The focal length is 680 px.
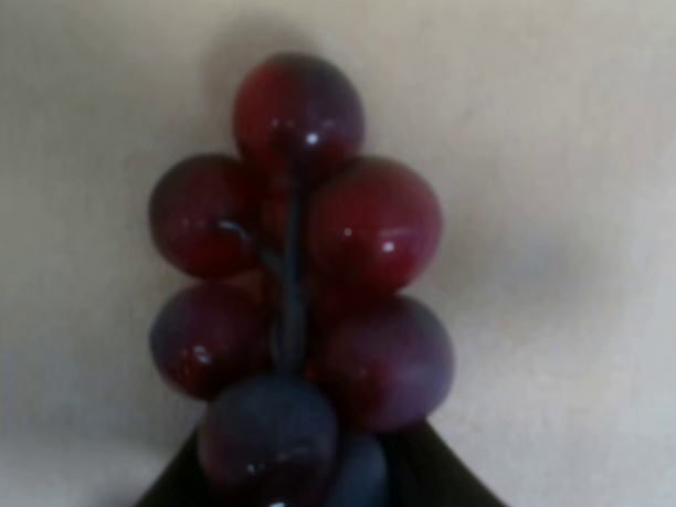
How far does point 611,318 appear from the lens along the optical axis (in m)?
0.12

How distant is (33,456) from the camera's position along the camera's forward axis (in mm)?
123

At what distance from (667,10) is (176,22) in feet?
0.24

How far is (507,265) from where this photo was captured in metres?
0.12

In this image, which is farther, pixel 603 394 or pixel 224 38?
pixel 603 394

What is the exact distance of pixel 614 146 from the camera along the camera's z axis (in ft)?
0.36

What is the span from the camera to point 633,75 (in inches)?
4.20

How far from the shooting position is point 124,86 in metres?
0.10

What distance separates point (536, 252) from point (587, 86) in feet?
0.09

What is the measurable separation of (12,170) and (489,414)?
0.298ft

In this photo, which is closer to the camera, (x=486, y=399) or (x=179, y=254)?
(x=179, y=254)

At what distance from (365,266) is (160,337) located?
0.03 m

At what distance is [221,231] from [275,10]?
0.03m

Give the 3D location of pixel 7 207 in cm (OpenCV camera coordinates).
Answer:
(-5.2, -0.7, 10.9)

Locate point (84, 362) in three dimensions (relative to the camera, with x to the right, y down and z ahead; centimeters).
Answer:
(-4.4, 1.9, 11.7)

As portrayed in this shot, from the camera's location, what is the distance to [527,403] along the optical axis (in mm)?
124

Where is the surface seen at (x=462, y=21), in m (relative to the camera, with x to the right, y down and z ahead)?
(0.019, -0.035, 0.103)

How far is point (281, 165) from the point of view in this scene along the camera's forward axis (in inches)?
3.72

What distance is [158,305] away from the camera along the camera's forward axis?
0.377 feet

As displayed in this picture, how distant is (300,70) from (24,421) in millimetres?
79
